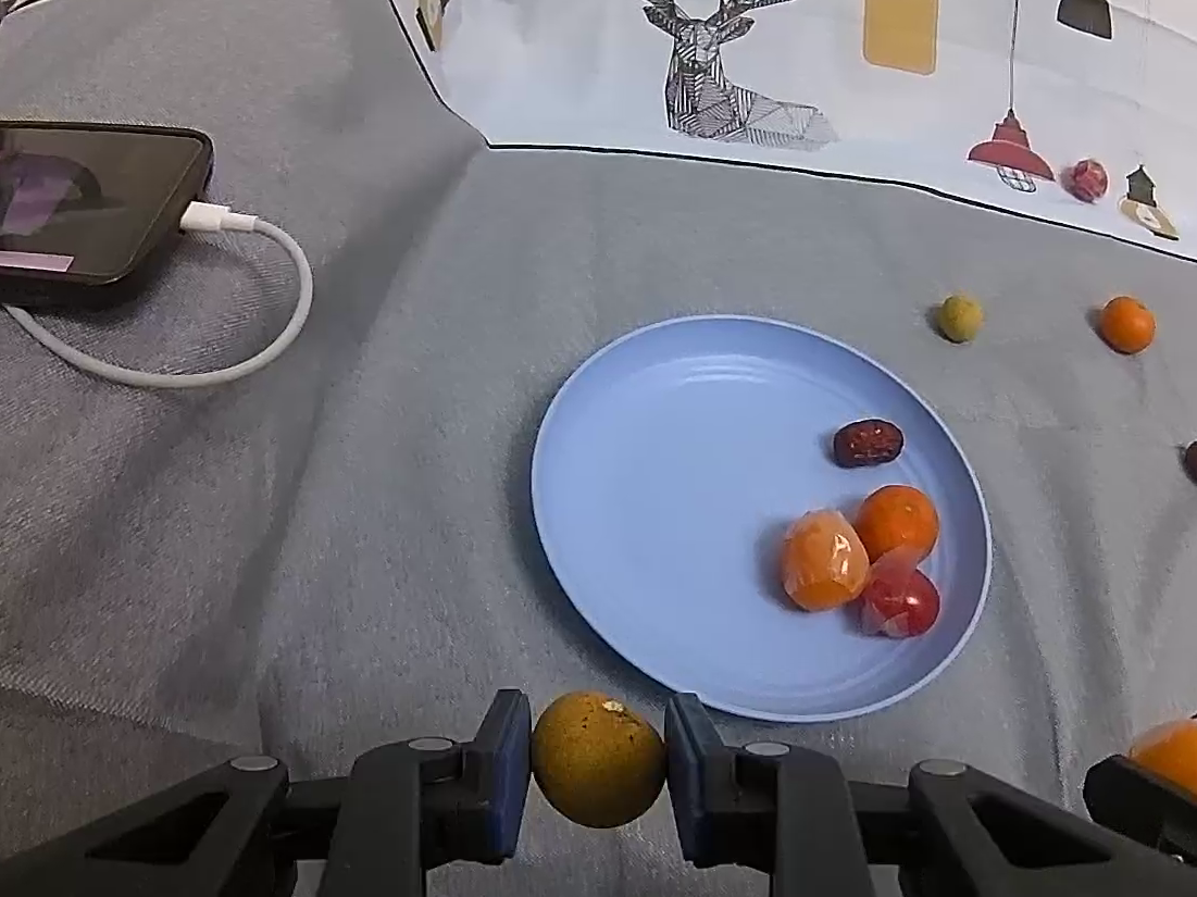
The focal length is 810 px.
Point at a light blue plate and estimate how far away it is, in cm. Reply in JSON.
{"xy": [680, 486], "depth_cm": 34.6}
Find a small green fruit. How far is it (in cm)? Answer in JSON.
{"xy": [959, 318], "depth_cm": 42.4}
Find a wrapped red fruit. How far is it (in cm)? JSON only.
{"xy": [902, 602], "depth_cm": 30.5}
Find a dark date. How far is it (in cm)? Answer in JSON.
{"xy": [867, 443], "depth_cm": 35.6}
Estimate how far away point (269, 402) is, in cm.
26.2
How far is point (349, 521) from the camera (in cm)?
31.6
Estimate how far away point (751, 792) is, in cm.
9.9
